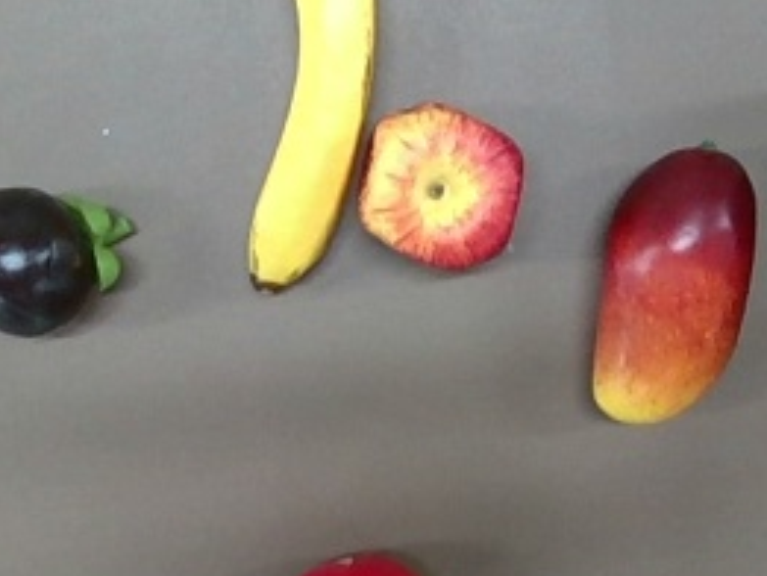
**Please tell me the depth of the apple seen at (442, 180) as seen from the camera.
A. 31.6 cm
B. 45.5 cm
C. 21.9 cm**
B.

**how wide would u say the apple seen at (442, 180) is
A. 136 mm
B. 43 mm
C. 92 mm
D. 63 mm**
D.

